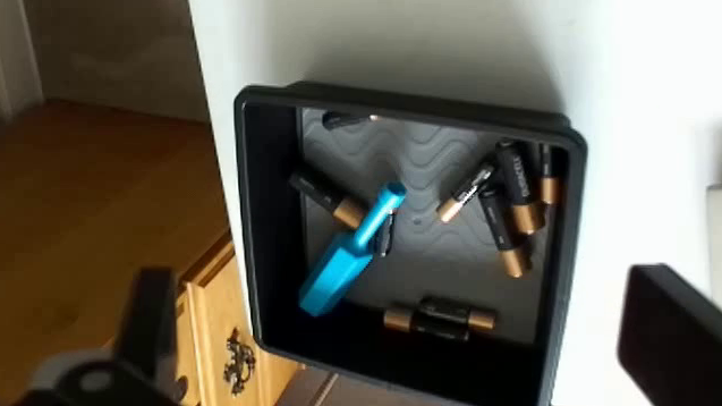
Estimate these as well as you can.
Tell me which of the spot at x=646, y=385 and the black box located at x=274, y=226 is more distant from the lens.
A. the spot at x=646, y=385
B. the black box located at x=274, y=226
B
Tell me which of the spot at x=524, y=179 and the spot at x=184, y=397 is more distant from the lens.
A. the spot at x=524, y=179
B. the spot at x=184, y=397
B
Tell me which of the spot at x=36, y=239 and the spot at x=494, y=95 is more distant from the lens.
A. the spot at x=36, y=239
B. the spot at x=494, y=95
A
Find the distance between the spot at x=405, y=255 and the camera.
A. 49.4cm
B. 104.5cm
A
